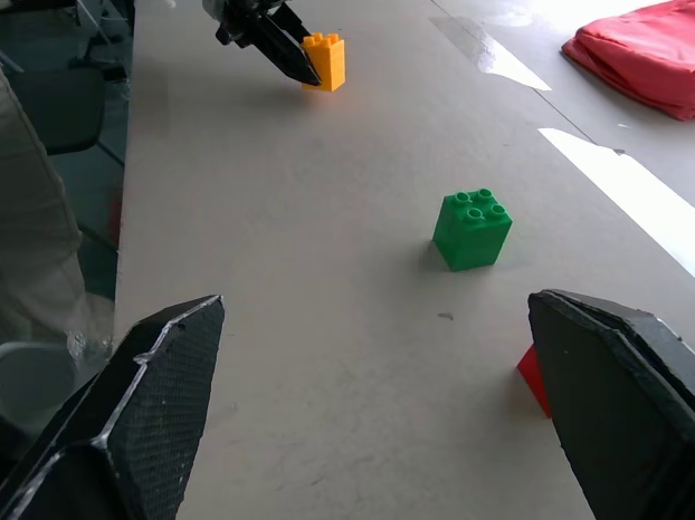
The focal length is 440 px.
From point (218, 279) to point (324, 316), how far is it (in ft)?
0.221

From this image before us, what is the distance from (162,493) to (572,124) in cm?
44.7

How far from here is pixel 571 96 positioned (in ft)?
1.455

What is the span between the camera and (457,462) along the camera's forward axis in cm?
19.2

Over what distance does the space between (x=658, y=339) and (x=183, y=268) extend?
9.51 inches

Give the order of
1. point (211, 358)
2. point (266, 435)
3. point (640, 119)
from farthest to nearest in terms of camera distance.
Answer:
point (640, 119), point (266, 435), point (211, 358)

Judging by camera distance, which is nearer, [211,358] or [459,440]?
[211,358]

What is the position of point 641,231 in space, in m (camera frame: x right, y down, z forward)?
(0.208, -0.020, 0.311)

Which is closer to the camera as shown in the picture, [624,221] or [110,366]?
[110,366]

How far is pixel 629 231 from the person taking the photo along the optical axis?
308 mm

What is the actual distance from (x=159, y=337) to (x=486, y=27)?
0.605 meters

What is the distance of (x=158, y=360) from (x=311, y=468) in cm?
14.2

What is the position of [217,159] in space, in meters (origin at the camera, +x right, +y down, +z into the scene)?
(-0.100, -0.078, 0.335)

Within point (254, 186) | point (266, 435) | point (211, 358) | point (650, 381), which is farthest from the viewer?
point (254, 186)

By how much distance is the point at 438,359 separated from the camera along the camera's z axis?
22.7 centimetres

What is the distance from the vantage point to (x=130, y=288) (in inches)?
9.84

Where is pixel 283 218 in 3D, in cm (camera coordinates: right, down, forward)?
(-4.3, -2.8, 29.4)

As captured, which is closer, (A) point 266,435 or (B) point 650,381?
(B) point 650,381

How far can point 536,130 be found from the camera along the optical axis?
15.57 inches

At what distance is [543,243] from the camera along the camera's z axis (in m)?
0.289

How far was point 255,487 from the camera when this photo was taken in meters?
0.182

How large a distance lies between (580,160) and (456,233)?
0.604ft

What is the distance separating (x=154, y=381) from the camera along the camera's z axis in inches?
2.59
